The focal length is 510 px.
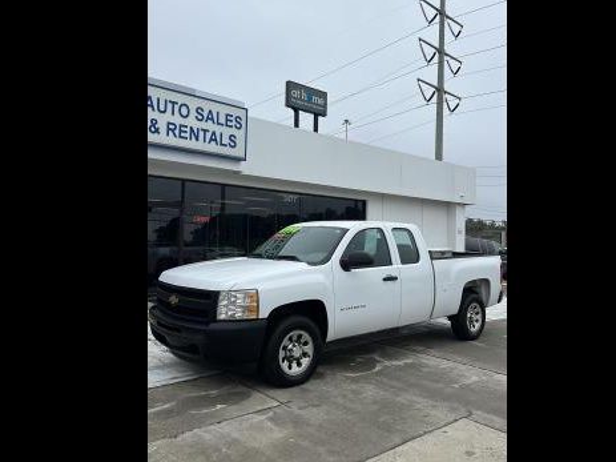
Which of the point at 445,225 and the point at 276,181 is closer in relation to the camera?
the point at 276,181

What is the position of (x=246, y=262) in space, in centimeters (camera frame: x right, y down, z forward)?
(-75, 39, 634)

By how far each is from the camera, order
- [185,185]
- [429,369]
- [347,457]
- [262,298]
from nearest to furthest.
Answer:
[347,457], [262,298], [429,369], [185,185]

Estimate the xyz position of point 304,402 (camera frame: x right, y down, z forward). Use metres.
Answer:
(-0.04, 1.69, 5.06)

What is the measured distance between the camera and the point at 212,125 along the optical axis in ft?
40.4

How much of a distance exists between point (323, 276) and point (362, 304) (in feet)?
2.33

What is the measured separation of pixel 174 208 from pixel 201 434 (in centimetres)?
898

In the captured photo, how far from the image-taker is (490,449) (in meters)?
4.03

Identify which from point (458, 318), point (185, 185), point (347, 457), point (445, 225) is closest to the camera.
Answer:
point (347, 457)

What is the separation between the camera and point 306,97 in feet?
58.0

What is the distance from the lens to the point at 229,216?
13.7 meters

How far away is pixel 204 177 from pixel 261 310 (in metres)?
8.30

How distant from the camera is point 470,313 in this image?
26.6 ft

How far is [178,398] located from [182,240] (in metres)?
7.94

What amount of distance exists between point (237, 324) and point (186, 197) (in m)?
8.16

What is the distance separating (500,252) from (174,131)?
12.1m

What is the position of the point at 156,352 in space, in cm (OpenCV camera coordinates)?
(-208, 166, 713)

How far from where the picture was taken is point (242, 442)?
4111 millimetres

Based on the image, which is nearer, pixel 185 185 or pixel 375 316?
pixel 375 316

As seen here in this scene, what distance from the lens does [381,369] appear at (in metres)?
6.36

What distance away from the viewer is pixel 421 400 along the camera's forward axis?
5.20 metres

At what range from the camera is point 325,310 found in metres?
5.93

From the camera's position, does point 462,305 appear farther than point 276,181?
No
